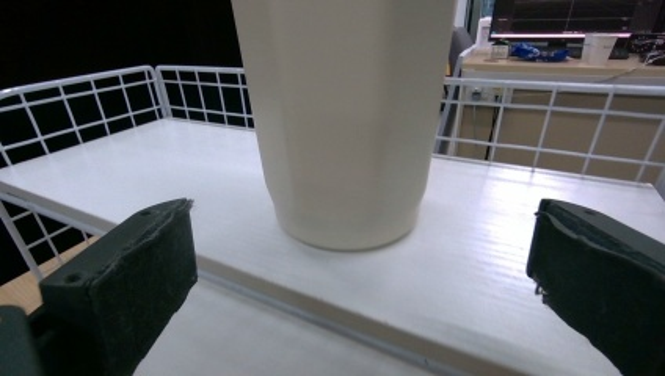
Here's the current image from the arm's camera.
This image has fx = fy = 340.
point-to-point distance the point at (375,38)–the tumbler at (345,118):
1.0 in
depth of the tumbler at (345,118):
4.3 in
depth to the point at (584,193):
7.0 in
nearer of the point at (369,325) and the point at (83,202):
The point at (369,325)
